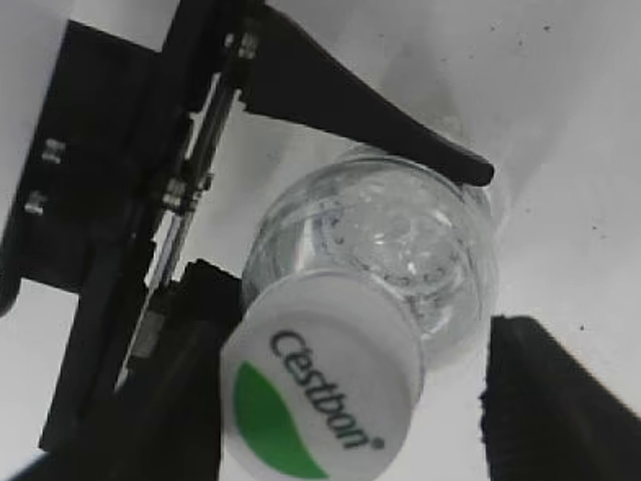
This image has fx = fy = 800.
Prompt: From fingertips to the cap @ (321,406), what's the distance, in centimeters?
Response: It's 0.9 centimeters.

